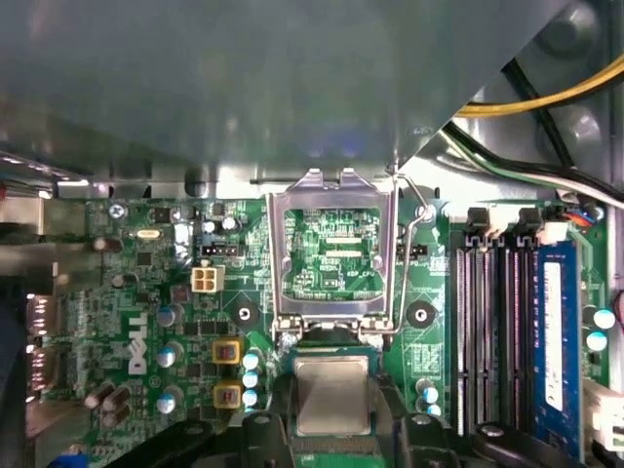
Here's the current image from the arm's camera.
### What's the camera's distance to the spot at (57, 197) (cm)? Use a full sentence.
Looking through the camera, the spot at (57, 197) is about 17.3 cm away.

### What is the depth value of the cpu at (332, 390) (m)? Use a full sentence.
The distance between the lens and the cpu at (332, 390) is 0.154 m.

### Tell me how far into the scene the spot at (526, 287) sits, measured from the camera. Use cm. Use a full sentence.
Relative to the camera, the spot at (526, 287) sits at a depth of 15.7 cm.

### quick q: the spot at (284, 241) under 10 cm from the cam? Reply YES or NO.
NO

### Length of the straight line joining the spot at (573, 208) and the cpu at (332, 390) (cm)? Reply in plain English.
Straight-line distance, the spot at (573, 208) to the cpu at (332, 390): 12.4 cm.

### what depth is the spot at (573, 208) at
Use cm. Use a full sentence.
In this image, the depth of the spot at (573, 208) is roughly 15.8 cm.

